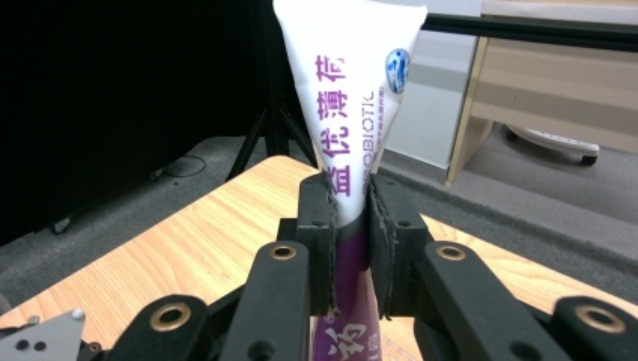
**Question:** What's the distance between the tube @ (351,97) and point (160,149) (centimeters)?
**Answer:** My estimate is 155.0 centimeters.

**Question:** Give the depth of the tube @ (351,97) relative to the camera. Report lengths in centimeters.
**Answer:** Close to 8.4 centimeters.

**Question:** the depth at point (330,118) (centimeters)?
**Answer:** That's 8.6 centimeters.

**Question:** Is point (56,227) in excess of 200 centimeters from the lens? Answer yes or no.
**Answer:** no

